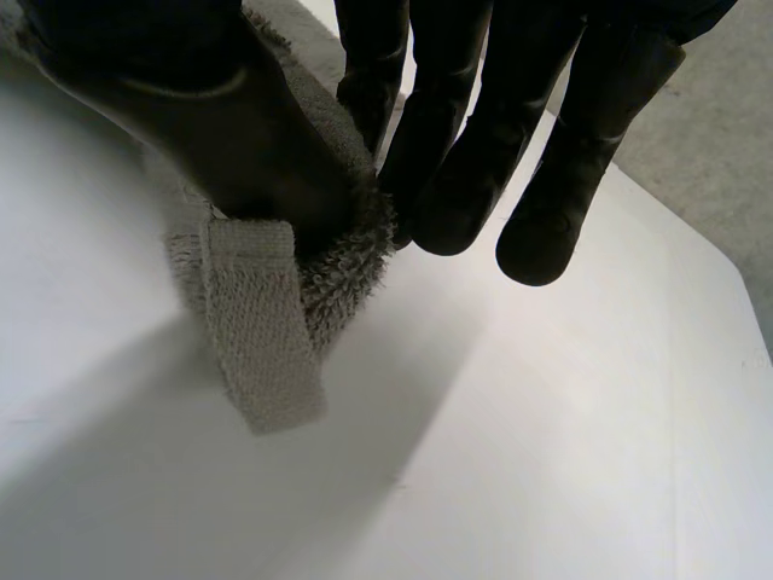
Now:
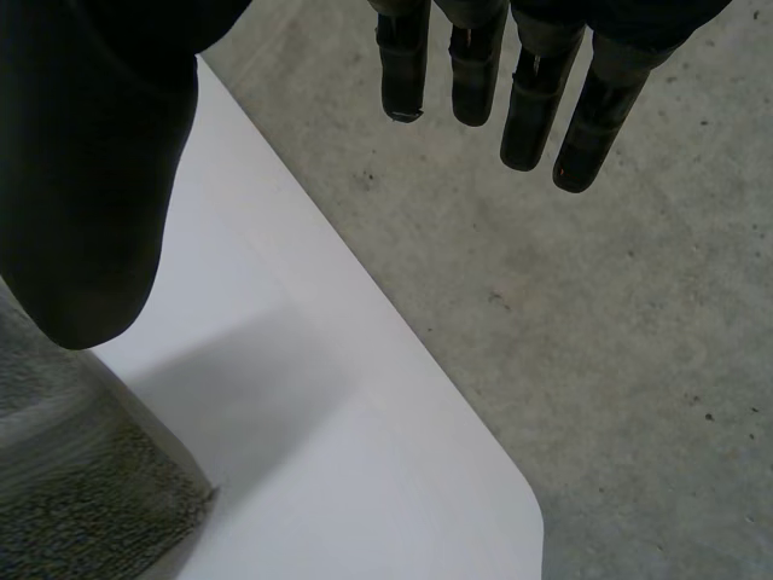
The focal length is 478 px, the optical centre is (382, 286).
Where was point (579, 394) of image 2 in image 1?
[760, 153]
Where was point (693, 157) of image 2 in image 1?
out of view
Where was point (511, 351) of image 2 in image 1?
[685, 133]
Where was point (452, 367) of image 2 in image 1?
[629, 166]
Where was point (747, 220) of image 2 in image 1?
out of view
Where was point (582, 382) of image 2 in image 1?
[763, 140]
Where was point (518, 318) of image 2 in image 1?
[688, 100]
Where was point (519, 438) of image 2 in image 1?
[704, 211]
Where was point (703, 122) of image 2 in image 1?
out of view
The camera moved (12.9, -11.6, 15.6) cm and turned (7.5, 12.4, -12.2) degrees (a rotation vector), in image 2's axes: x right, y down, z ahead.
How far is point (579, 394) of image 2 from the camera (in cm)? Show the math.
Match in image 1: (760, 153)
Lens distortion: small
Without the rotation = (760, 153) rotated by (-7.5, -12.4, 12.2) degrees = (621, 291)
Shift in y = 291 − 394 = -103 px
Pixels from centre = 291 − 286 = 5 px
Depth = (focal length × move down − pixels from centre × move ahead) ÷ shift = (478 × (-11.6) − 5 × 15.6) ÷ (-103) = (-5544.8 − 78) ÷ (-103) = -5622.8 ÷ (-103) = 54.6 cm
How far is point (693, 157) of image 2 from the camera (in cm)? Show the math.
Match in image 1: out of view, so can't triangulate
Estimated depth ≈ 43.9 cm
